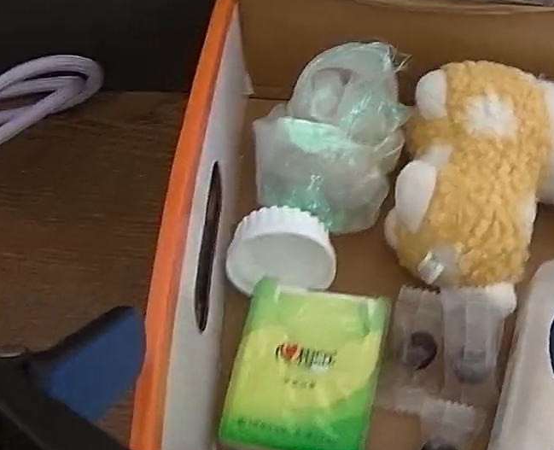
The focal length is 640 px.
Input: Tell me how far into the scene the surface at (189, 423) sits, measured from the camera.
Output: around 19.0 centimetres
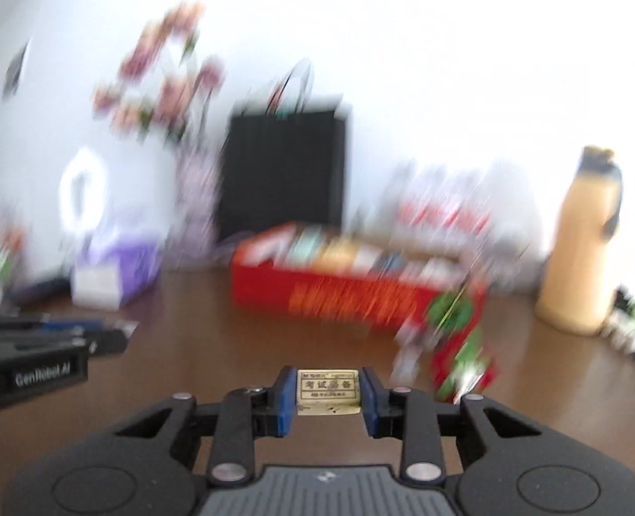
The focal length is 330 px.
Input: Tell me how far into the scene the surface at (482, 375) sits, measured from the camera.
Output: around 24.7 centimetres
